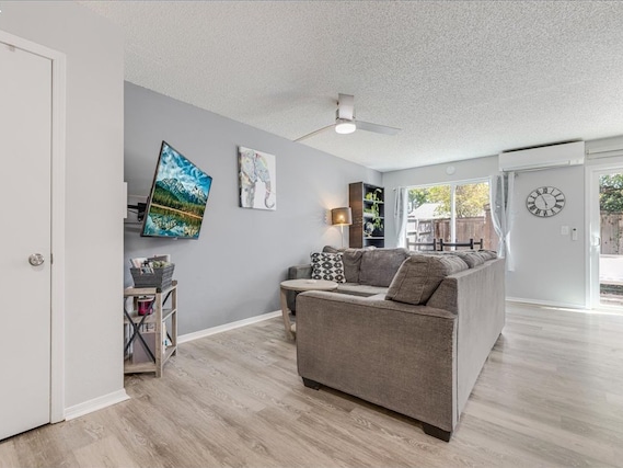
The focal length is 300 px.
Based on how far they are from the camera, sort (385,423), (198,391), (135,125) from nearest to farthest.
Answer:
(385,423), (198,391), (135,125)

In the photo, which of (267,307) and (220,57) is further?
(267,307)

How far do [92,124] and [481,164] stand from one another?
580cm

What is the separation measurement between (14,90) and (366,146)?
410cm

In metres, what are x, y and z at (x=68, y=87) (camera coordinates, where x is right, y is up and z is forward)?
(-1.46, 0.88, 1.72)

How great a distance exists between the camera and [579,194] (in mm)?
4693

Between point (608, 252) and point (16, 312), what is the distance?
668cm

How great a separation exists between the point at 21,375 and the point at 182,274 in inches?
61.1

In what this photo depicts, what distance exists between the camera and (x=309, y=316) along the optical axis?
205 centimetres

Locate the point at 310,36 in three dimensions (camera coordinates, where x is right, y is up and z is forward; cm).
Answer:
(-1, 141, 212)

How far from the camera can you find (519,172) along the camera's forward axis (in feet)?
16.8

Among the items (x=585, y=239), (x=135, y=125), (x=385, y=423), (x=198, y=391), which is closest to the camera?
(x=385, y=423)

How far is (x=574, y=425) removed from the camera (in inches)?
67.2

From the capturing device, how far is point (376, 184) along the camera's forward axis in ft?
21.4

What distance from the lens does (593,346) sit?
2.97 m

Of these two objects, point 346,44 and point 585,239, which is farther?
point 585,239

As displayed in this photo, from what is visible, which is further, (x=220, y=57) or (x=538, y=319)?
(x=538, y=319)

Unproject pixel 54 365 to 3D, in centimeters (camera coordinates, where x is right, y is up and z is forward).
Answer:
(-148, -75, 165)

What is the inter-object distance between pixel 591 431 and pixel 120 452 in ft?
8.12

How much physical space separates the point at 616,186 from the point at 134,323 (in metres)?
6.39

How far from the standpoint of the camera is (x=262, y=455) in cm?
144

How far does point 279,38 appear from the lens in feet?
7.04

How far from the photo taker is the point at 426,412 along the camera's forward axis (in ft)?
5.24
